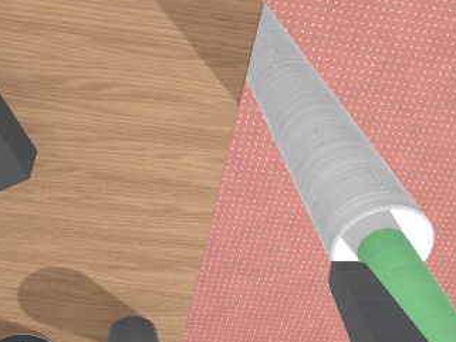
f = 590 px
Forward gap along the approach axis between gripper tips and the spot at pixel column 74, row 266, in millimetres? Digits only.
331
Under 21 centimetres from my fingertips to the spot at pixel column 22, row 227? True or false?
false
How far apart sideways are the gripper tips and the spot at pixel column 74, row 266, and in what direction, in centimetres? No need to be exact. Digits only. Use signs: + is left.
7
